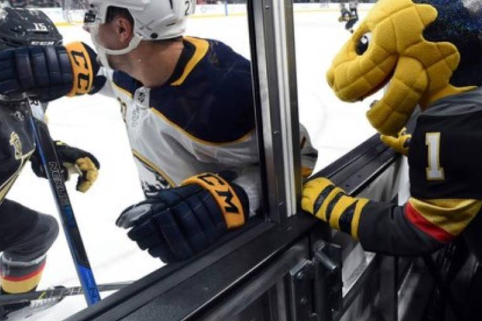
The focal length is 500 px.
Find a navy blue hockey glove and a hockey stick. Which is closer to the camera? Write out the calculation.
Navy blue hockey glove: pixel (186, 217), depth ≈ 114.2 cm
Hockey stick: pixel (62, 201), depth ≈ 146.5 cm
Compare the depths: 114.2 < 146.5
Closer: navy blue hockey glove
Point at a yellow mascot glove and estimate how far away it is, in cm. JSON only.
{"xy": [332, 205], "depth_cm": 132.6}
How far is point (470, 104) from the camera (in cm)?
115.1
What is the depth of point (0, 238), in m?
1.698
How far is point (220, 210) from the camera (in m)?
1.220
